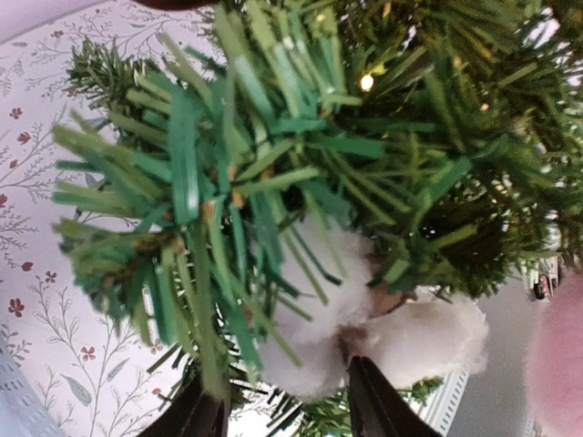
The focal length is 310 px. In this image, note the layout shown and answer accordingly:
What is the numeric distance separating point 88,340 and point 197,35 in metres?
0.43

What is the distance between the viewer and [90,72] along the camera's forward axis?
0.436ft

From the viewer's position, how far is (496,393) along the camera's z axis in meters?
0.43

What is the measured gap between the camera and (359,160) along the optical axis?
0.05 meters

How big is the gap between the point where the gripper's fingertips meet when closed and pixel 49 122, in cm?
34.8

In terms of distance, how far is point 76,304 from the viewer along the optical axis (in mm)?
223

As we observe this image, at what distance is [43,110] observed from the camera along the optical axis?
26.1cm

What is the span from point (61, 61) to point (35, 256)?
9.88 inches

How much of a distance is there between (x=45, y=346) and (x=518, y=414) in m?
0.82

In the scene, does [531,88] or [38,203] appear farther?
[38,203]

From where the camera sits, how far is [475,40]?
64 mm

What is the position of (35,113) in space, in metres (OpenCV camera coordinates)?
(-0.284, -0.113, 0.255)

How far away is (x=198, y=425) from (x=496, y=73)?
0.400 feet

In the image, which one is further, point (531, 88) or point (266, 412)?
point (266, 412)

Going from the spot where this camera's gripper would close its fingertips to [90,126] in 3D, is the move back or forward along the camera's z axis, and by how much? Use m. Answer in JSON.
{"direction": "forward", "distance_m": 0.186}

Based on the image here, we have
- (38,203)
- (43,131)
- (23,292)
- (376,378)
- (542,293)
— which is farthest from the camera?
(542,293)

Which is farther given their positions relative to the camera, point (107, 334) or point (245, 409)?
point (245, 409)

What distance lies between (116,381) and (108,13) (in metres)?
0.49

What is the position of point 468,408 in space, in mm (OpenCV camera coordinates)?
(298, 321, 386)

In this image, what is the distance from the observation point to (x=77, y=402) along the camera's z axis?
0.19 metres

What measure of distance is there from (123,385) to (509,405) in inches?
26.88

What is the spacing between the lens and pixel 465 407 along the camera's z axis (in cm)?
38.3

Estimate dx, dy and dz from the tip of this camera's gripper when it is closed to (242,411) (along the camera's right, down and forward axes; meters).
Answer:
(-0.044, 0.136, 0.160)

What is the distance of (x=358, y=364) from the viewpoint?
84 millimetres

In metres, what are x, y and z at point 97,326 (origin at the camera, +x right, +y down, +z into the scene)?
(-0.167, 0.098, 0.225)

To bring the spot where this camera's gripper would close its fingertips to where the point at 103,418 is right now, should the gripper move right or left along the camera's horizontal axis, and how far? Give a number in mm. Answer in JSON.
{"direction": "left", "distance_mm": 160}

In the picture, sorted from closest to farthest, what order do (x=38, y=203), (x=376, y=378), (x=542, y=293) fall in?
(x=376, y=378) < (x=38, y=203) < (x=542, y=293)
